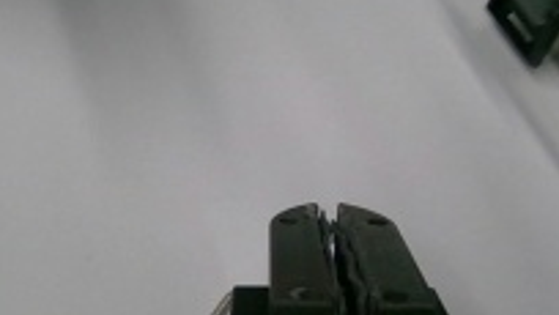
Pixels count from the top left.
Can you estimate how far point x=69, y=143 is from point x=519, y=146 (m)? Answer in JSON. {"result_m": 0.144}
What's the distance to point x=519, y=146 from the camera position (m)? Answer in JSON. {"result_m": 0.182}
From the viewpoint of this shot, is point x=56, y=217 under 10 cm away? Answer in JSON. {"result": false}
